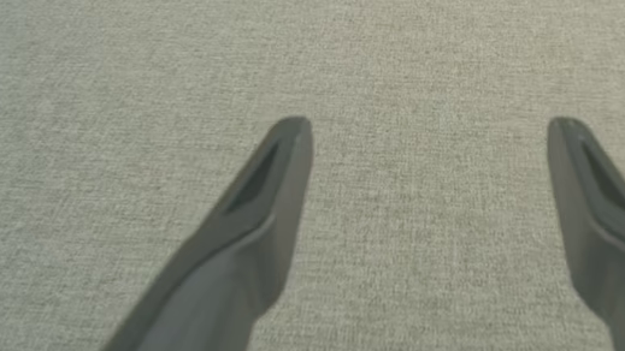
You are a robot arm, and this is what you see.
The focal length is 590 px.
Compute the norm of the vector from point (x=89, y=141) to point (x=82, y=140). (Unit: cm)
0.4

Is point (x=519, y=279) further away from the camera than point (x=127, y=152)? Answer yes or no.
No

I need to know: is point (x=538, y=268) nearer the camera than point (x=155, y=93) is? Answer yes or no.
Yes

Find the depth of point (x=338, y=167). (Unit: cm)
21.8

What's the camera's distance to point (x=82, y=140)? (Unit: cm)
24.5

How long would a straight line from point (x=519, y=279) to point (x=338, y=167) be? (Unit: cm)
7.5

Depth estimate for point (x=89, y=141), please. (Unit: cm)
24.3

